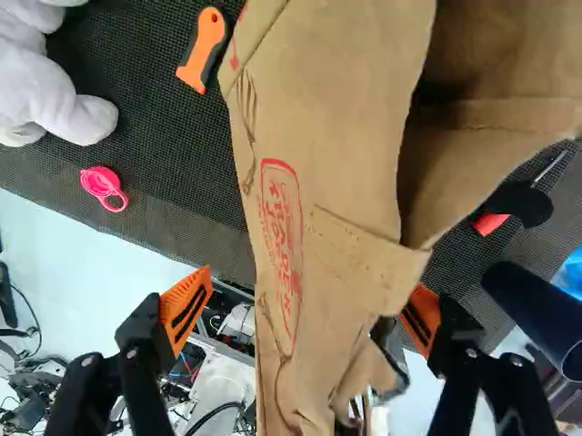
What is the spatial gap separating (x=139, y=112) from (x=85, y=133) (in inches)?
3.22

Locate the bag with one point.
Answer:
(327, 182)

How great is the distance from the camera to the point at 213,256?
16.88 inches

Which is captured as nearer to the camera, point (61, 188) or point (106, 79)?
point (106, 79)

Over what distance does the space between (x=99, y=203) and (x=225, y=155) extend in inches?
10.90

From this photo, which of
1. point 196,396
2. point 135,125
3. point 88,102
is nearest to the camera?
point 88,102

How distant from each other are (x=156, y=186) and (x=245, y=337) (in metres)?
0.572

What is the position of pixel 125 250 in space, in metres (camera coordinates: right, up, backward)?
(-0.993, -0.132, -1.229)

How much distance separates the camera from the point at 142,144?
362 millimetres

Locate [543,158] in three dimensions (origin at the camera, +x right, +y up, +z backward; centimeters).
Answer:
(37.1, 10.4, -31.5)

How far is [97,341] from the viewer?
4.964 ft

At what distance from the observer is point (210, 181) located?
37.6 centimetres

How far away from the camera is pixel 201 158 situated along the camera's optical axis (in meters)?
0.363

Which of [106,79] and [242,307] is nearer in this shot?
[106,79]

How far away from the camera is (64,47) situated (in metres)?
0.316

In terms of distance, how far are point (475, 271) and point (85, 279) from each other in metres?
1.921

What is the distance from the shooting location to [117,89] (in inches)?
13.09

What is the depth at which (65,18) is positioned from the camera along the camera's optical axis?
0.299m
